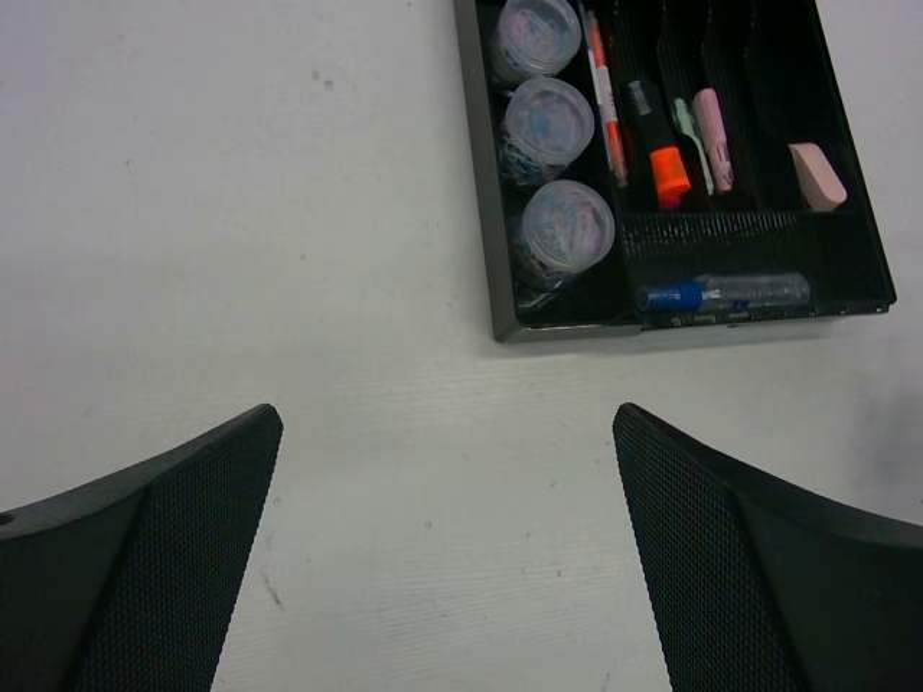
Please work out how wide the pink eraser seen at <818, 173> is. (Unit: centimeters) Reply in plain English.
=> For the pink eraser seen at <818, 173>, the width is 3 cm.
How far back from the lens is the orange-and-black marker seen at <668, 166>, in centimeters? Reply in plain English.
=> The camera sees the orange-and-black marker seen at <668, 166> at a depth of 40 cm.
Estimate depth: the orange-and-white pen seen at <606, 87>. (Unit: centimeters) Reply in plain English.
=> The depth of the orange-and-white pen seen at <606, 87> is 44 cm.
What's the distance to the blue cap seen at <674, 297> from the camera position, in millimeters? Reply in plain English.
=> The z-distance from the camera to the blue cap seen at <674, 297> is 392 mm.
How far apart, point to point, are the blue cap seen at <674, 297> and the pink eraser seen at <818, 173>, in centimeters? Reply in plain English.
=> The actual distance between the blue cap seen at <674, 297> and the pink eraser seen at <818, 173> is close to 17 cm.
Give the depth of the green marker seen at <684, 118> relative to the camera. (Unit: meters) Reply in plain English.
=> Looking through the camera, the green marker seen at <684, 118> is about 0.44 m away.
